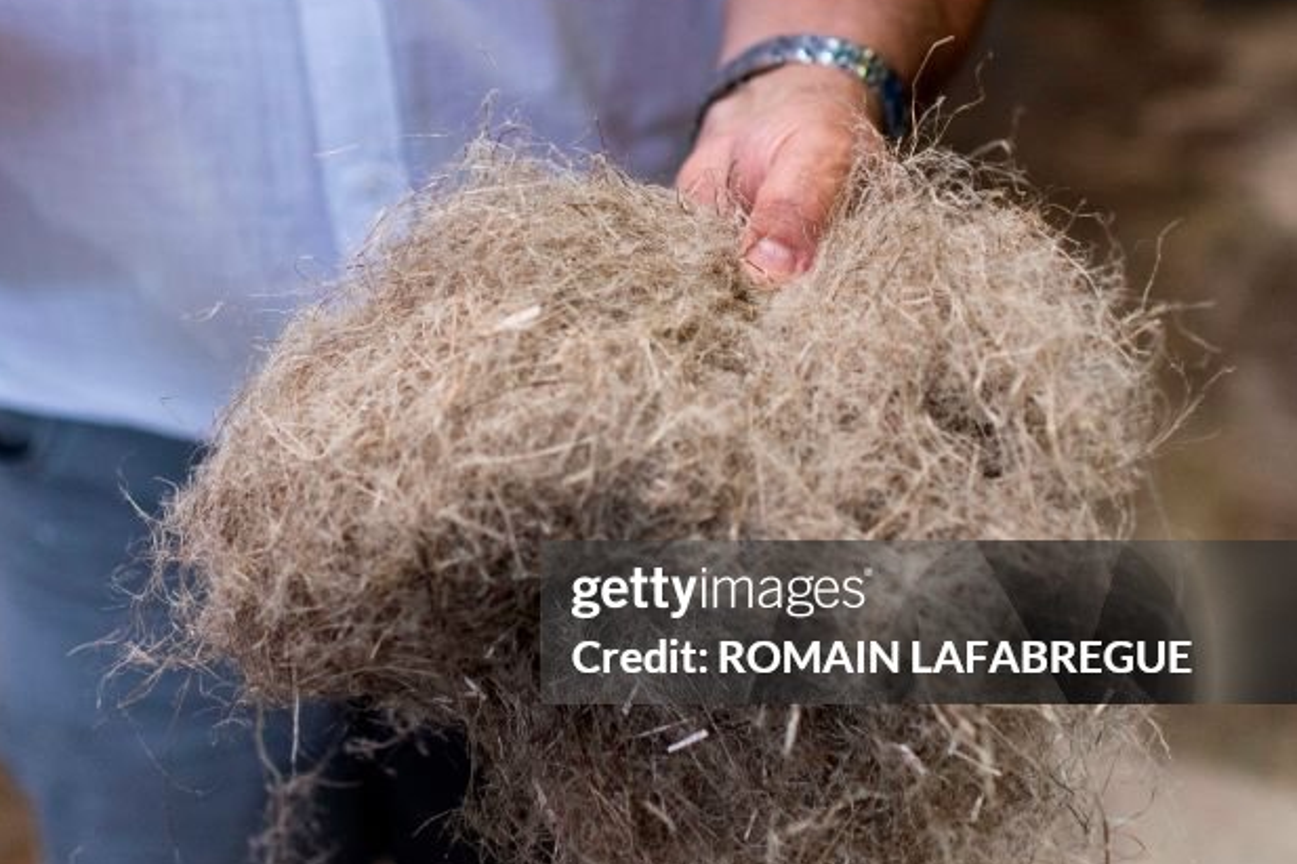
### Give me the depth of the black wristwatch. I need it in centimeters.
Around 109.1 centimetres.

### I want to know how far the point at x=446, y=547 is from the camera. I need it in centimeters.
Around 88.6 centimetres.

### How far is the point at x=440, y=74 to the black wristwatch at x=820, y=55 in centimeters?
Around 16.1 centimetres.

### Is the point at x=89, y=839 further away from the camera than the point at x=331, y=656? Reply YES or NO.
YES.

